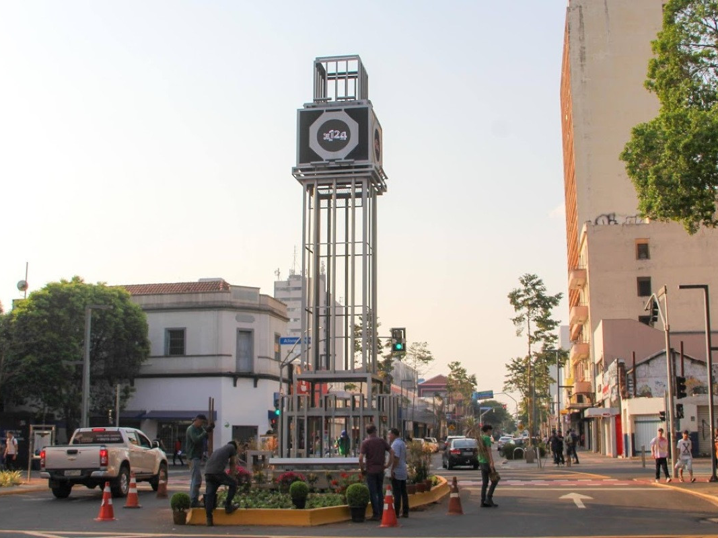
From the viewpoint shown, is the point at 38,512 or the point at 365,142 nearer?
the point at 38,512

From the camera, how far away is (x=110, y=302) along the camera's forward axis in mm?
48121

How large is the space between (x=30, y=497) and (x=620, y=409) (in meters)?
38.3

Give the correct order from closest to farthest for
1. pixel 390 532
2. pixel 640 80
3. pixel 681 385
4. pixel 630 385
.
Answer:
pixel 390 532 < pixel 681 385 < pixel 630 385 < pixel 640 80

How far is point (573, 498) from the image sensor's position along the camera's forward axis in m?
21.3

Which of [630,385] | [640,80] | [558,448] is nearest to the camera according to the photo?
[558,448]

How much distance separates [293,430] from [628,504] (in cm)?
758

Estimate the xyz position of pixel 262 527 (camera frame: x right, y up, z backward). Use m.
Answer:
(-1.61, -4.32, -15.51)

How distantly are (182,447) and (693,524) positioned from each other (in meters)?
39.0

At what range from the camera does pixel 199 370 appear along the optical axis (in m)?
50.3

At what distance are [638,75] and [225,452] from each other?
200 feet

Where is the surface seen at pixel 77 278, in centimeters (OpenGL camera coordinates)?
(-1479, -51, -4865)

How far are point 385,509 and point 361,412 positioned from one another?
19.7 ft

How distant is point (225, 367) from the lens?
5019 cm

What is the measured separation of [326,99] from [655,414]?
3220cm

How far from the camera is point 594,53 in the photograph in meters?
70.8

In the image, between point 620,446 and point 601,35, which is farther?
point 601,35

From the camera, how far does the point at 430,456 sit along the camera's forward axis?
872 inches

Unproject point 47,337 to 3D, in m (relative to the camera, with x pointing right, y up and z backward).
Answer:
(-14.86, -3.29, -44.12)

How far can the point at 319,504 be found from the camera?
54.3ft

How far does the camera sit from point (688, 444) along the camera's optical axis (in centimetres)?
2673

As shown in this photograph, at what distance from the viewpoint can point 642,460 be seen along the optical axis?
36.8 metres

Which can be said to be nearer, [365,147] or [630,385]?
[365,147]
